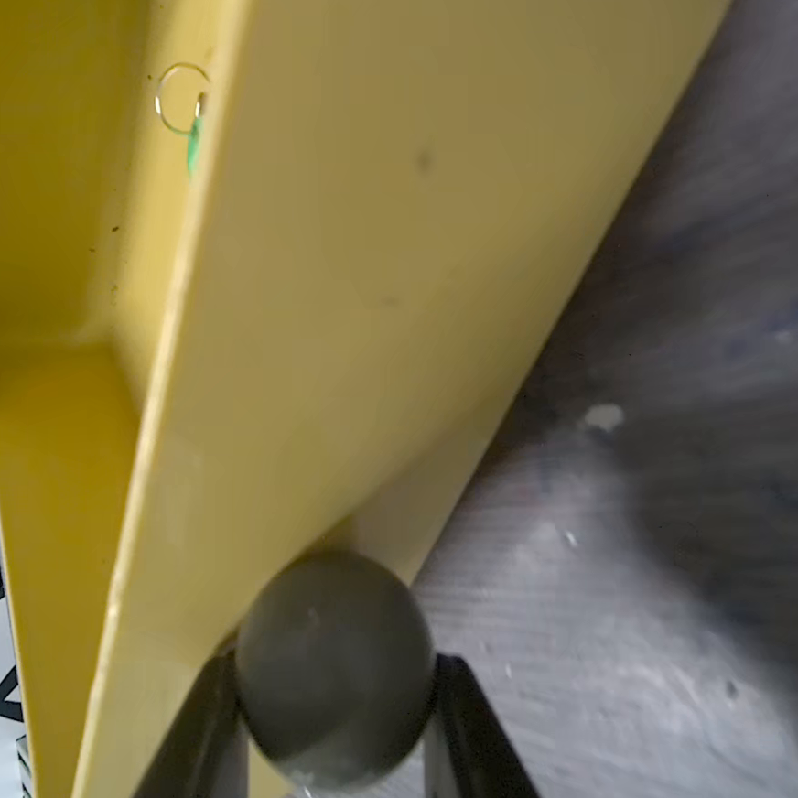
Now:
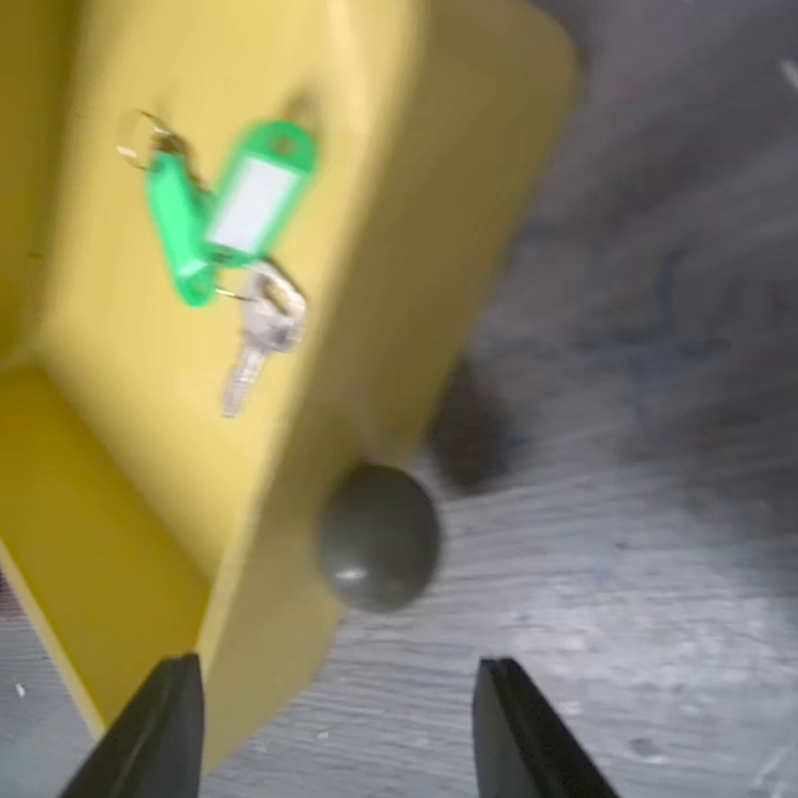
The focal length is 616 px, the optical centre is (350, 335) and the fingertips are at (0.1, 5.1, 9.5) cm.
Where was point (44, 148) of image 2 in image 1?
[107, 103]
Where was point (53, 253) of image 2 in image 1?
[127, 225]
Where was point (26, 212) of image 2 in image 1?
[90, 174]
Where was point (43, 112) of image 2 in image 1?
[114, 67]
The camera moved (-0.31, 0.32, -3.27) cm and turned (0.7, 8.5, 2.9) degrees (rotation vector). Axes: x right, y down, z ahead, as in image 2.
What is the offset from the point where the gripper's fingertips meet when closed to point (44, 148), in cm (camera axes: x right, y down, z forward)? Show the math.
Match in image 1: (107, 103)
Lens distortion: small
With the camera's turn undone = (107, 103) rotated by (-0.7, -8.5, -2.9) degrees = (-17, 110)
Parallax in x = -17 − 44 = -61 px
Pixels from centre = -17 − 350 = -367 px
Depth = (focal length × move right − pixels from centre × move ahead) / parallax = (616 × (-0.31) − (-367) × (-3.27)) / (-61) = (-190.96 − 1200.09) / (-61) = -1391.05 / (-61) = 22.8 cm
Right of the camera ≈ -11.3 cm
Down from the camera ≈ -6.5 cm
From the fingertips = (right, down, depth) − fingertips = (-11.3, -6.5, 22.8) − (0.1, 5.1, 9.5) = (-11.4, -11.6, 13.3) cm
Would closing now pinch that exact spot? no
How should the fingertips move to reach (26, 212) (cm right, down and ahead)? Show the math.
Match in image 1: (90, 174)
Lens distortion: small
With the camera's turn undone = (90, 174) rotated by (-0.7, -8.5, -2.9) degrees = (-33, 186)
Parallax in x = -33 − 26 = -59 px
Pixels from centre = -33 − 350 = -383 px
Depth = (focal length × move right − pixels from centre × move ahead) / parallax = (616 × (-0.31) − (-383) × (-3.27)) / (-59) = (-190.96 − 1252.41) / (-59) = -1443.37 / (-59) = 24.5 cm
Right of the camera ≈ -12.9 cm
Down from the camera ≈ -4.5 cm
From the fingertips = (right, down, depth) − fingertips = (-12.9, -4.5, 24.5) − (0.1, 5.1, 9.5) = (-13.0, -9.6, 15.0) cm
Would closing now pinch that exact spot? no
